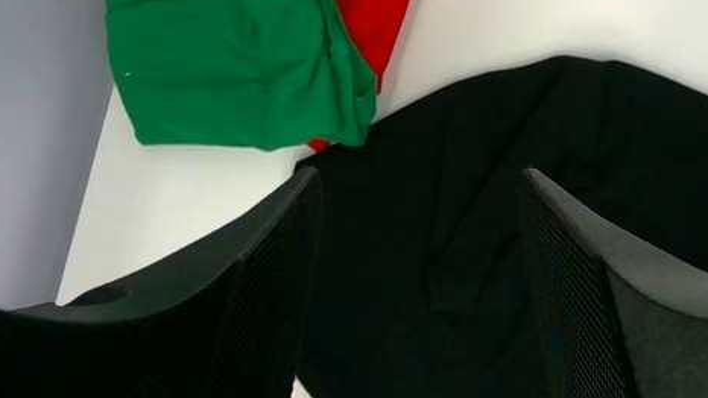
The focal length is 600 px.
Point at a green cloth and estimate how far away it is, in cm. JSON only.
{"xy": [233, 50], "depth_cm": 48.4}
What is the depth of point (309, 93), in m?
0.47
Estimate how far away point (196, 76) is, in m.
0.49
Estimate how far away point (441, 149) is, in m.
0.50
